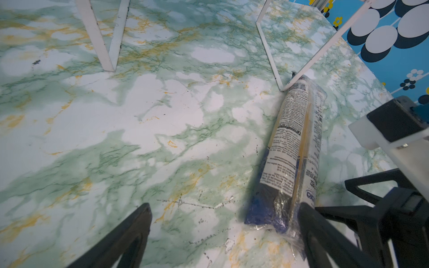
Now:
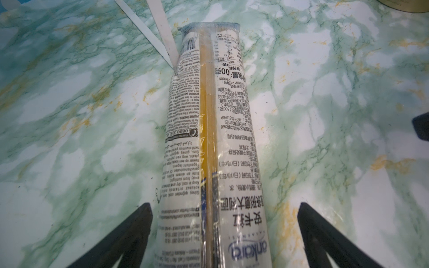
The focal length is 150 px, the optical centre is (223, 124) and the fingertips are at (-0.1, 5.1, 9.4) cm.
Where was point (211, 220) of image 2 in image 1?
[300, 175]
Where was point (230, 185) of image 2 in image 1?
[312, 167]
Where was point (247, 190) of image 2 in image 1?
[316, 175]
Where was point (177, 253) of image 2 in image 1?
[284, 177]
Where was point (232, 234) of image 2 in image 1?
[309, 186]
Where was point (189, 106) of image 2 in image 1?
[299, 119]
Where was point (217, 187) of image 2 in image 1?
[305, 164]
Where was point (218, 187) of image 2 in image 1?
[306, 164]
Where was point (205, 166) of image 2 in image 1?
[301, 151]
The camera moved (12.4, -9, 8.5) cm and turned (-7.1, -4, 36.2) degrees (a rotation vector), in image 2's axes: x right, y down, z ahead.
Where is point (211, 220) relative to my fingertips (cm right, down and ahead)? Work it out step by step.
Same point in image 1: (300, 175)
Lens distortion: small
With the camera's turn undone = (300, 175) rotated by (7.1, 4, -36.2) degrees = (322, 99)
Disparity in y = 99 - 220 = -121 px
Pixels from centre = 99 - 124 = -25 px
Depth = (focal length * move down - pixels from centre * move ahead) / disparity = (150 * (-9) - (-25) * 8.5) / (-121) = (-1350 - (-212.5)) / (-121) = -1137.5 / (-121) = 9.4 cm
Right of the camera ≈ -0.8 cm
Down from the camera ≈ 5.7 cm
Offset = (right, down, depth) - fingertips = (-0.8, 5.7, 9.4) - (-0.1, 5.1, 9.4) = (-0.7, 0.6, 0.0) cm
Between the fingers? yes
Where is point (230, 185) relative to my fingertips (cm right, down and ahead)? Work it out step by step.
Same point in image 1: (312, 167)
Lens distortion: small
With the camera's turn undone = (312, 167) rotated by (7.1, 4, -36.2) degrees = (329, 84)
Disparity in y = 84 - 185 = -101 px
Pixels from centre = 84 - 124 = -40 px
Depth = (focal length * move down - pixels from centre * move ahead) / disparity = (150 * (-9) - (-40) * 8.5) / (-101) = (-1350 - (-340)) / (-101) = -1010 / (-101) = 10.0 cm
Right of the camera ≈ 0.5 cm
Down from the camera ≈ 3.8 cm
Offset = (right, down, depth) - fingertips = (0.5, 3.8, 10.0) - (-0.1, 5.1, 9.4) = (0.6, -1.3, 0.6) cm
Between the fingers? maybe
